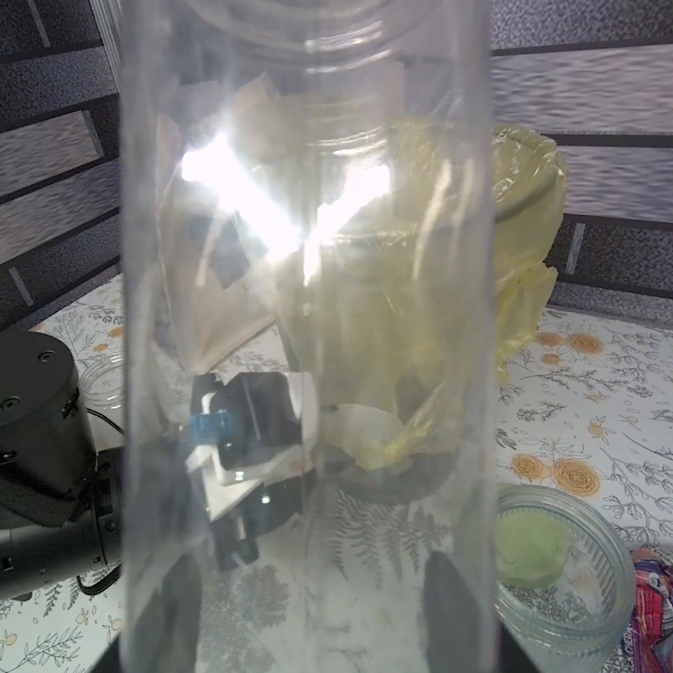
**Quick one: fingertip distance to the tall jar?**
2 in

